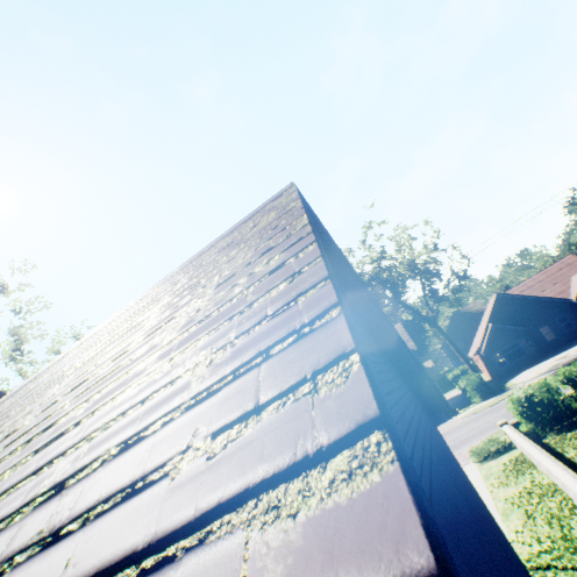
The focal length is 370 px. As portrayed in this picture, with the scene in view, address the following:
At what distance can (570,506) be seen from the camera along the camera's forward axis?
9.13m

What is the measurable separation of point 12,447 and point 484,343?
141ft

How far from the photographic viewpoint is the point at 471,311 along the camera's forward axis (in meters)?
72.8

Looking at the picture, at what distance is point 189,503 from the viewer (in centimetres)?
107

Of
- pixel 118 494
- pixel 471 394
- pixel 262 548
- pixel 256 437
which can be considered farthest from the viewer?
pixel 471 394

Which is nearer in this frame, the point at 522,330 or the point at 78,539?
the point at 78,539

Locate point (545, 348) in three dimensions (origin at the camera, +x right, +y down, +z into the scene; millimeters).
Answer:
(26622, 6324, 38687)

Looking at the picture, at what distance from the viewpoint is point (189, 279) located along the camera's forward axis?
15.3 feet

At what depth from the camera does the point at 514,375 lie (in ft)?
120

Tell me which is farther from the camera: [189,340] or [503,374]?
[503,374]

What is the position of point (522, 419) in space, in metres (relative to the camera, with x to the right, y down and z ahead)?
(9.73, 5.48, 15.41)

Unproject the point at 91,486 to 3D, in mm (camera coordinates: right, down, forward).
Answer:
(-846, 853, 1575)

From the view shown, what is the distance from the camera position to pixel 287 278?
7.22ft

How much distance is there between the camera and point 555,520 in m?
8.94

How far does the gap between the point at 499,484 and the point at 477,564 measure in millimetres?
11900

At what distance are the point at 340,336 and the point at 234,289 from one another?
5.35ft

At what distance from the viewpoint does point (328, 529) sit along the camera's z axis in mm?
732

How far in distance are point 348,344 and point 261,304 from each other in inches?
38.3

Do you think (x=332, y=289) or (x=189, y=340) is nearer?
(x=332, y=289)

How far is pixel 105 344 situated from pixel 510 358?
54.1 meters

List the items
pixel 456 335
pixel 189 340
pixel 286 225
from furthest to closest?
pixel 456 335 → pixel 286 225 → pixel 189 340

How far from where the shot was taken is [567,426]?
14.9 metres

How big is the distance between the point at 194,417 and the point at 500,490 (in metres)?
14.8
